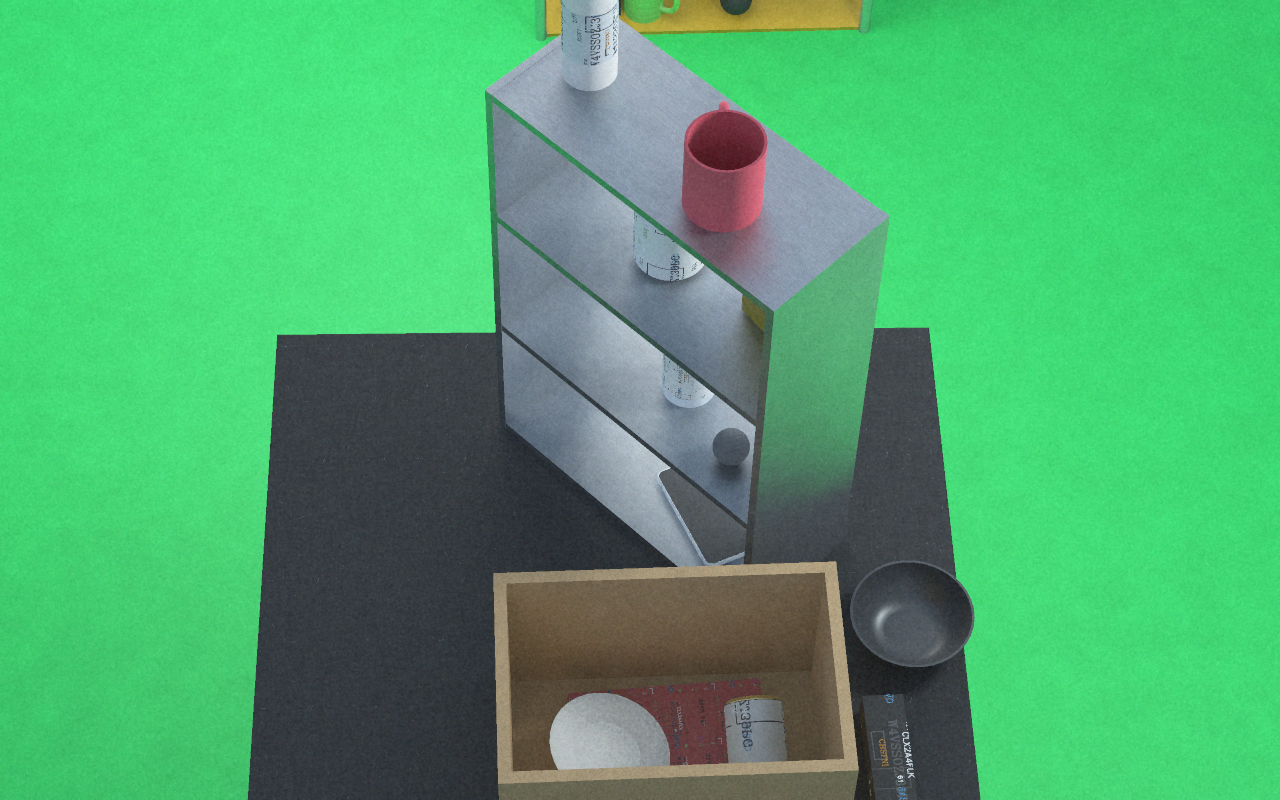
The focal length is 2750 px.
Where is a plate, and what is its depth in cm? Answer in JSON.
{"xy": [606, 734], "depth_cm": 311.5}
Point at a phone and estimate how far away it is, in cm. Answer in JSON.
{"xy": [703, 521], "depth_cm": 331.4}
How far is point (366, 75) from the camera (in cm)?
474.1
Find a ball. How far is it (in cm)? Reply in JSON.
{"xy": [731, 446], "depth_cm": 309.6}
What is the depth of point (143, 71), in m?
4.74
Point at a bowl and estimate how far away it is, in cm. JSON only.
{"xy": [912, 614], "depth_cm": 326.0}
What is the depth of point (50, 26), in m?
4.80
